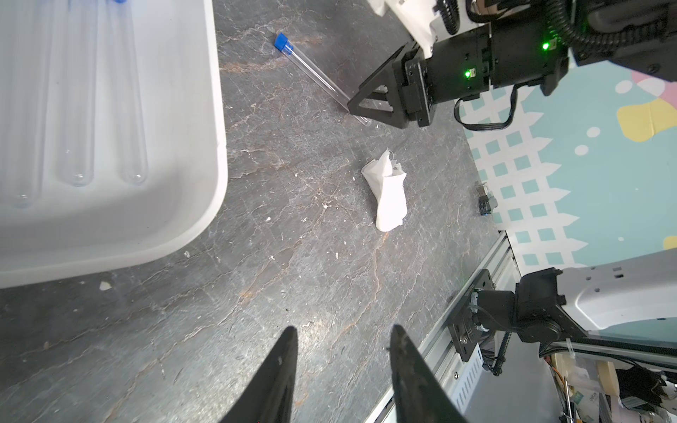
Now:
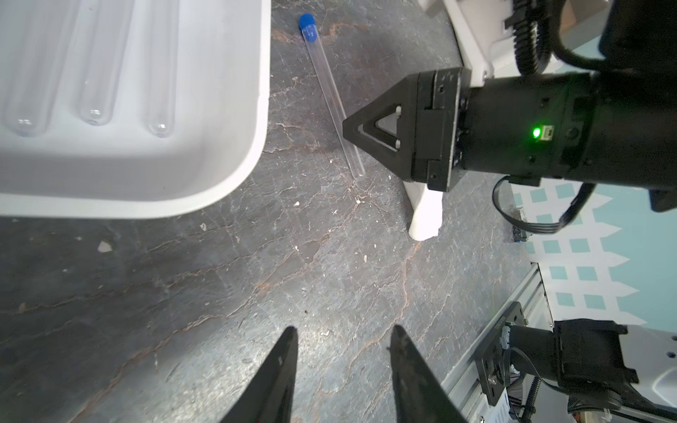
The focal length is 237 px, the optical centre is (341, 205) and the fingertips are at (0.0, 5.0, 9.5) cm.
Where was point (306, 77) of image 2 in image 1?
[264, 101]
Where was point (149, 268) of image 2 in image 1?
[145, 296]
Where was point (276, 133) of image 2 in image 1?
[241, 160]
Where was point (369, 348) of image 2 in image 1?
[347, 331]
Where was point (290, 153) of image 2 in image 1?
[256, 175]
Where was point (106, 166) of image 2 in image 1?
[94, 219]
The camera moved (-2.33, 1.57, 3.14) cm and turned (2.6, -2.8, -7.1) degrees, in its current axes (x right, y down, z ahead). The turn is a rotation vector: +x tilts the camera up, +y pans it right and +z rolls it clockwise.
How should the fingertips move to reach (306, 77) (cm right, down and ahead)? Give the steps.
Same point in image 1: (264, 101)
Lens distortion: small
With the camera's turn undone = (264, 101) rotated by (-2.6, 2.8, 7.1) degrees = (290, 107)
Parallax in y = 107 - 77 = 30 px
Pixels from centre = 107 - 205 = -98 px
Depth = (focal length · move down - pixels from centre · move ahead) / parallax = (237 · 1.57 - (-98) · 3.14) / 30 = (372.09 - (-307.72)) / 30 = 679.81 / 30 = 22.7 cm
Right of the camera ≈ -3.3 cm
Down from the camera ≈ -11.5 cm
Offset = (right, down, depth) - fingertips = (-3.3, -11.5, 22.7) - (0.0, 5.0, 9.5) = (-3.3, -16.5, 13.2) cm
Would the fingertips close on that exact spot? no
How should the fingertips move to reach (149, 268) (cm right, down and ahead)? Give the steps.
Same point in image 1: (145, 296)
Lens distortion: small, but non-square pixels can throw off triangulation
Depth by eye ≈ 13.3 cm
Right of the camera ≈ -10.8 cm
Down from the camera ≈ 3.3 cm
Offset = (right, down, depth) - fingertips = (-10.8, 3.3, 13.3) - (0.0, 5.0, 9.5) = (-10.8, -1.7, 3.8) cm
Would the fingertips close on that exact spot? no
